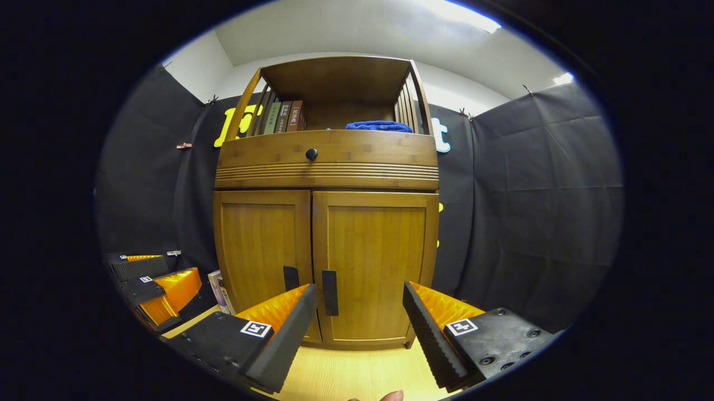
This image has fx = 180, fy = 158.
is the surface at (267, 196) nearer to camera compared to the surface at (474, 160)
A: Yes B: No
A: Yes
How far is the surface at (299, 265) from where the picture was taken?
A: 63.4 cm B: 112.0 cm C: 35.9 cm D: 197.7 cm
C: 35.9 cm
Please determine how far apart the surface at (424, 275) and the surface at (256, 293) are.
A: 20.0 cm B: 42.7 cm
B: 42.7 cm
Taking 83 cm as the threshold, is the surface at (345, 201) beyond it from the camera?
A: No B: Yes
A: No
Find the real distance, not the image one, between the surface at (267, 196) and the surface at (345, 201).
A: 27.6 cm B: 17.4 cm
B: 17.4 cm
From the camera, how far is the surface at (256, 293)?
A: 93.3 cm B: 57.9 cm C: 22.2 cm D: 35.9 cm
D: 35.9 cm
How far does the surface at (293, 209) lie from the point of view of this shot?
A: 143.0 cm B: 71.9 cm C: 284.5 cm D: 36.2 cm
D: 36.2 cm
